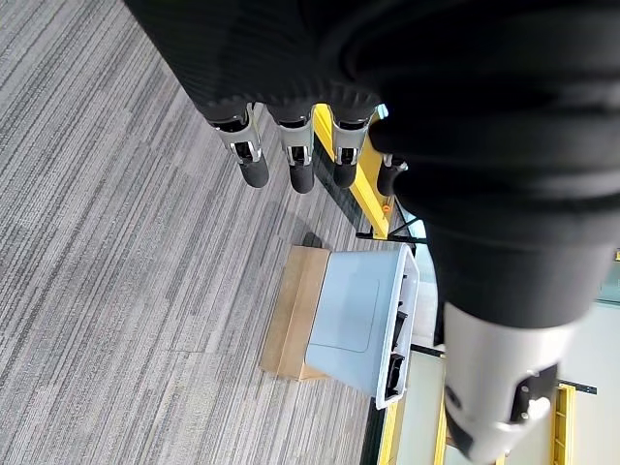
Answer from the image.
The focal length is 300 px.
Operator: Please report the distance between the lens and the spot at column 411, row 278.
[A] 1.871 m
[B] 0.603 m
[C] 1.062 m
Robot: C
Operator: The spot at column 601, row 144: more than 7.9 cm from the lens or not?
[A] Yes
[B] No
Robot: B
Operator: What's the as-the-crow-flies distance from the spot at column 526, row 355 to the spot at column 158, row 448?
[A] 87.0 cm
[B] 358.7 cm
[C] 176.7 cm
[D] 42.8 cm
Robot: A
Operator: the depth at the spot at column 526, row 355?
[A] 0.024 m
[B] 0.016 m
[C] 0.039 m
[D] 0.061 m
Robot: D
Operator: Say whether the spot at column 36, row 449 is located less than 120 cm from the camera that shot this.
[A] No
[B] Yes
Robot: B
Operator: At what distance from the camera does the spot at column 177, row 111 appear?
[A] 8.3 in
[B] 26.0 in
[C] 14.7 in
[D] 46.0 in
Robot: B
